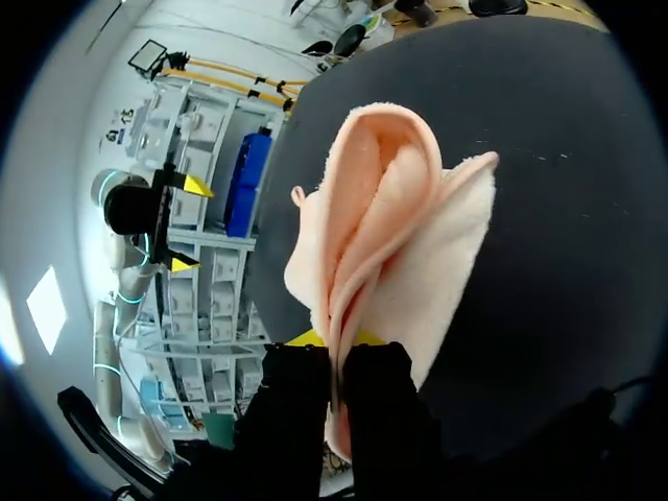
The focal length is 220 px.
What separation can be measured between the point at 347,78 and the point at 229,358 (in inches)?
113.15

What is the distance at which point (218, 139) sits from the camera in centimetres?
137.8

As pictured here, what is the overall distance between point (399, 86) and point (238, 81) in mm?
1969

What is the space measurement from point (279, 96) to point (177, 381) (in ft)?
11.881

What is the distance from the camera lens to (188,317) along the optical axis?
69.12 inches

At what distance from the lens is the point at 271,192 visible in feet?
1.887

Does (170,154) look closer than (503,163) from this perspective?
No

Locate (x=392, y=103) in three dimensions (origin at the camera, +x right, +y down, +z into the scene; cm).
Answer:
(7.2, -19.3, 24.3)

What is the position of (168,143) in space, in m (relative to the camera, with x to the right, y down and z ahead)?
(-1.327, -0.814, 1.176)

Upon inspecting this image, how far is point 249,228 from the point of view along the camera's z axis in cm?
181.8

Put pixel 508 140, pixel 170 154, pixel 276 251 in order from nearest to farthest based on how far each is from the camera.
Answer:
1. pixel 508 140
2. pixel 276 251
3. pixel 170 154

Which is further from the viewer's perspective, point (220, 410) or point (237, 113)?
point (220, 410)

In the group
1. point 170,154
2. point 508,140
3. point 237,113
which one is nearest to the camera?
point 508,140

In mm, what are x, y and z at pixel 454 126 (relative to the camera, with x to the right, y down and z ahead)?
(116, -122, 175)

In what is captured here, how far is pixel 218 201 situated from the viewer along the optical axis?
6.163 ft

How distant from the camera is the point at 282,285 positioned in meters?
0.460

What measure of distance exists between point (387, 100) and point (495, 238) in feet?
0.754

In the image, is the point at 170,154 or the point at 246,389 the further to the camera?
the point at 246,389

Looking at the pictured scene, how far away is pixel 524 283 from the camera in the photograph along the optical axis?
0.122m

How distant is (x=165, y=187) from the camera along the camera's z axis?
237mm

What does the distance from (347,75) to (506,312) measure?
461 mm

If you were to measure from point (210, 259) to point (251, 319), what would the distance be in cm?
89.3

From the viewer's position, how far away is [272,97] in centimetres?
146.0
